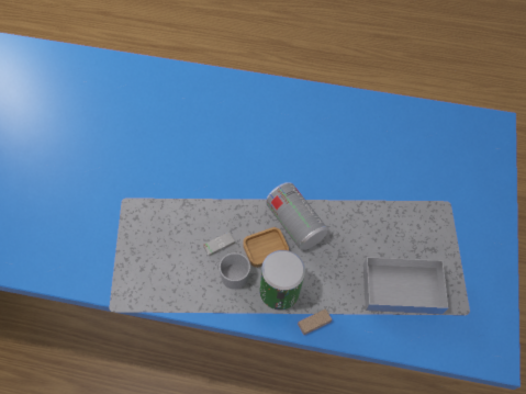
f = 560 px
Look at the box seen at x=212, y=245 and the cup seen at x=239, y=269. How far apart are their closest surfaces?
about 33 mm
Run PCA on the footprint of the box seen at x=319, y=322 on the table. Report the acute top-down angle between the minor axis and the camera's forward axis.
about 27 deg
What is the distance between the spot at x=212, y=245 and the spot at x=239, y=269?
about 71 mm
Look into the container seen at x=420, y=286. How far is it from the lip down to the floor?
about 33 mm
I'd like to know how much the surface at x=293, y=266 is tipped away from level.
about 0 deg
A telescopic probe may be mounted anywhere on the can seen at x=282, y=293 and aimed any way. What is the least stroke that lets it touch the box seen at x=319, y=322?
about 33 mm
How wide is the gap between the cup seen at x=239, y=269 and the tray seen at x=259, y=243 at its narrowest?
about 12 mm
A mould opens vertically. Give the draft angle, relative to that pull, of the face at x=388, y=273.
about 90 deg
